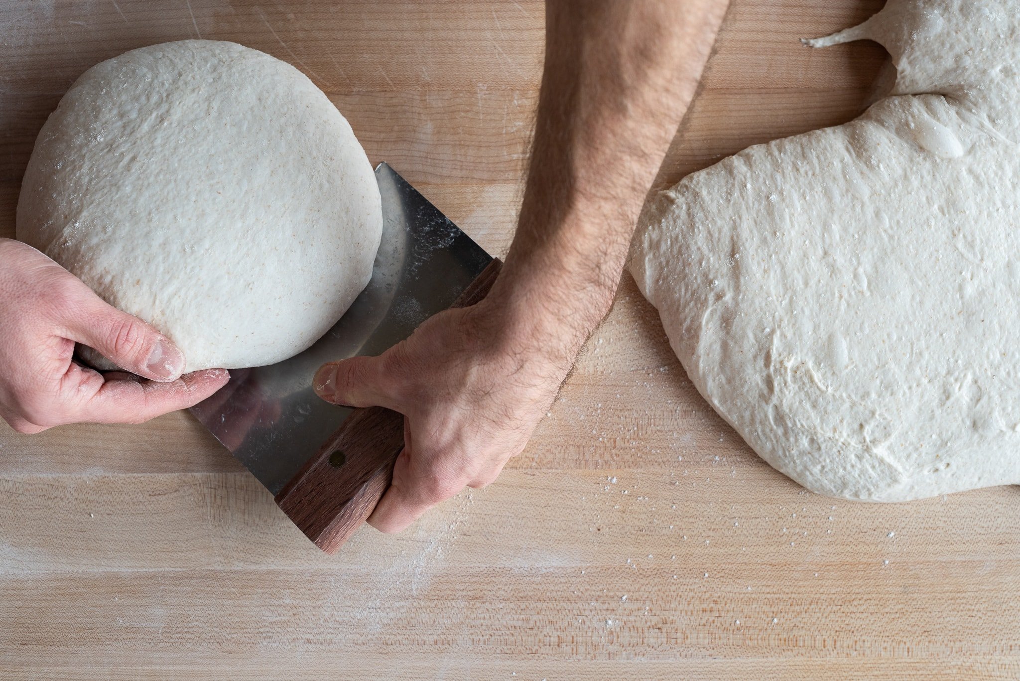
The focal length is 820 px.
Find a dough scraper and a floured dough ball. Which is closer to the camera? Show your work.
Dough scraper: at (325, 433), depth ≈ 39.0 cm
Floured dough ball: at (207, 199), depth ≈ 34.6 cm
Comparison: 34.6 < 39.0
Closer: floured dough ball
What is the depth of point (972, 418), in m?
0.397
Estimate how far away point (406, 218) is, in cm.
41.3
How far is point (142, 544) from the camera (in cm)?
41.2
